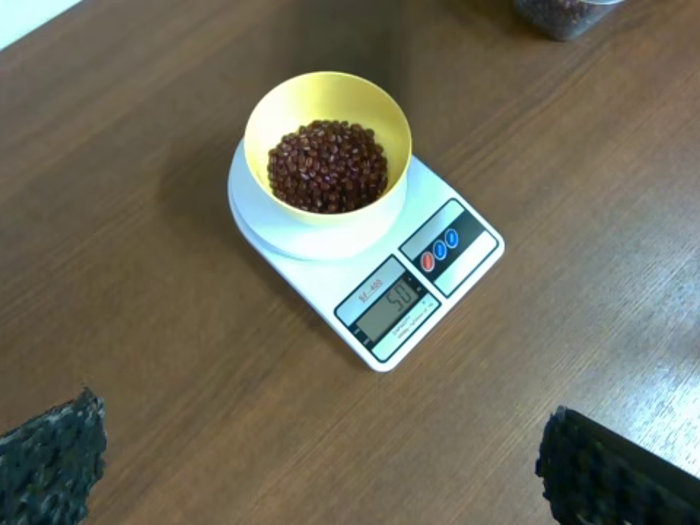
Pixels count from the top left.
Work out how far left or right the pale yellow bowl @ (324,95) is from the claw. A rough figure will do.
5 mm left.
Is the fingertip distance to the white scale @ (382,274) shorter than 100 mm? (Y/N)
N
Does the hand have to go higher or lower in its camera image to point at the pale yellow bowl?
I'd say up.
